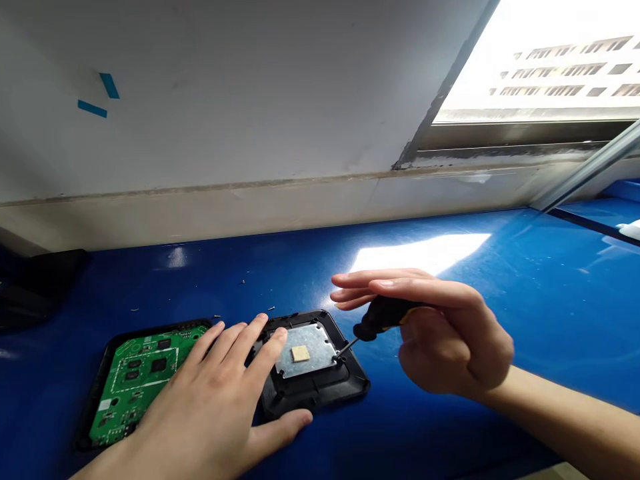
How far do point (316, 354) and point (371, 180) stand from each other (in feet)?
1.249

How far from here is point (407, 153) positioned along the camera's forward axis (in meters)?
0.423

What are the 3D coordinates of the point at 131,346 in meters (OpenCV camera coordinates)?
(-0.204, 0.156, 0.191)

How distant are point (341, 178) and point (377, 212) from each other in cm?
14.5

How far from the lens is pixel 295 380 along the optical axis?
0.209 m

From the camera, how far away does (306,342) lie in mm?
235

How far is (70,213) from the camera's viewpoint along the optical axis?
240 millimetres

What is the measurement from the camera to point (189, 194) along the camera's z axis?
0.973 feet

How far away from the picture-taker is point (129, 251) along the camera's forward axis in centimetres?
31.1

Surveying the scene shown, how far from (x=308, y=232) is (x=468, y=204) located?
1.377ft

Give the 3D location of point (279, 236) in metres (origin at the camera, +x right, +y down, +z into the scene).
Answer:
(-0.087, -0.010, 0.429)

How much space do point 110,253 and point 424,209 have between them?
0.663m

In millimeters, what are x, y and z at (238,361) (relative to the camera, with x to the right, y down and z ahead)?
(-74, 145, 179)

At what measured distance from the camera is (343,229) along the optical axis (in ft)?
1.571

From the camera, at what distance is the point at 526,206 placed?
0.695 meters

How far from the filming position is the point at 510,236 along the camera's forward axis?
0.532 m

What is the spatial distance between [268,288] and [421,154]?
0.426m
